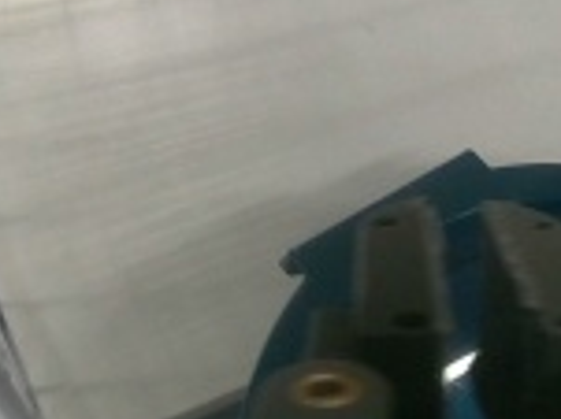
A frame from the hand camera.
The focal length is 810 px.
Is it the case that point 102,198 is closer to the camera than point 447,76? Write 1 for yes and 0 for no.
1

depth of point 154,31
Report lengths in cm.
26.1 cm

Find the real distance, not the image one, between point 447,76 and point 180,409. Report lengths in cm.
13.8 cm

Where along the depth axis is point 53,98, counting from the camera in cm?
24.5 cm

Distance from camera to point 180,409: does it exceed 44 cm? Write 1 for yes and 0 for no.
0

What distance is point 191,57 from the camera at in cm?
25.7 cm

